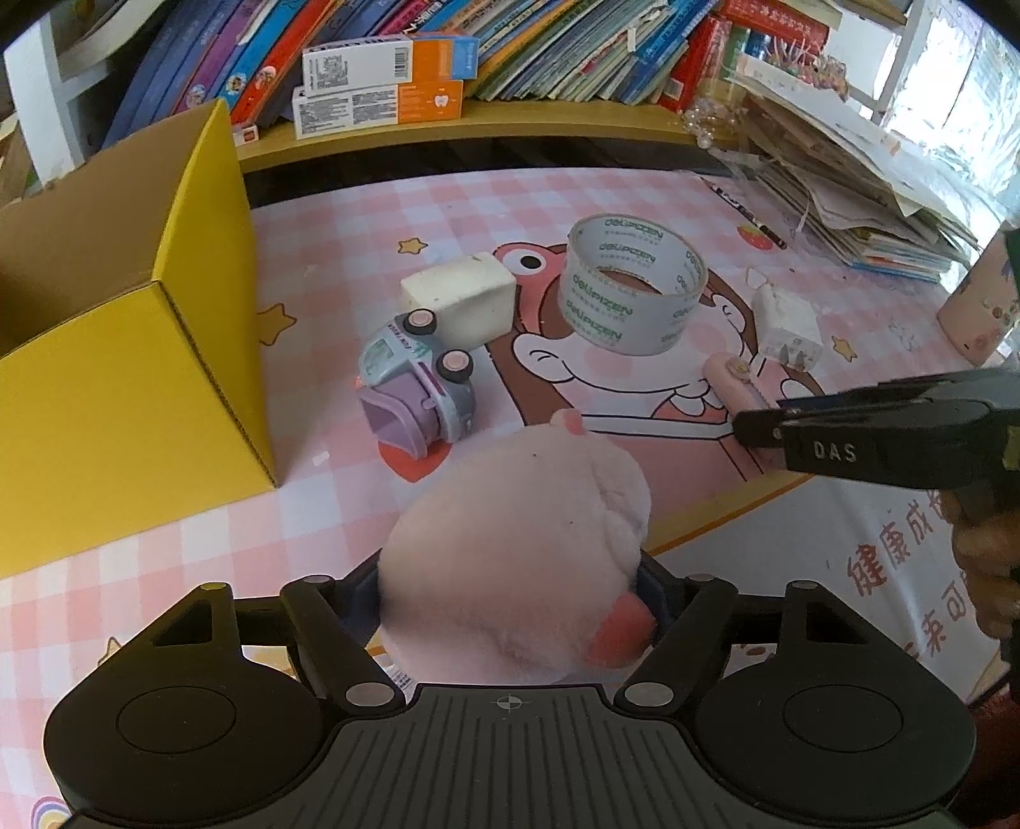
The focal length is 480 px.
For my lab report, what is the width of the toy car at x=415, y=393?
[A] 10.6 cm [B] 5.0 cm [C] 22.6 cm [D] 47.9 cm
[B] 5.0 cm
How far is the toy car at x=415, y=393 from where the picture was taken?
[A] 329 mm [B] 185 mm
[B] 185 mm
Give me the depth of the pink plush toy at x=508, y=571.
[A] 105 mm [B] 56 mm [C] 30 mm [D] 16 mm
[A] 105 mm
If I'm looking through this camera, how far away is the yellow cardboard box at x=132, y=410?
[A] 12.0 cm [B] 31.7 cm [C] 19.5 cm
[A] 12.0 cm
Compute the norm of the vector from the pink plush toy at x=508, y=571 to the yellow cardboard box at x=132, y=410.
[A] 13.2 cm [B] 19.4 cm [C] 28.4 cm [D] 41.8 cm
[A] 13.2 cm
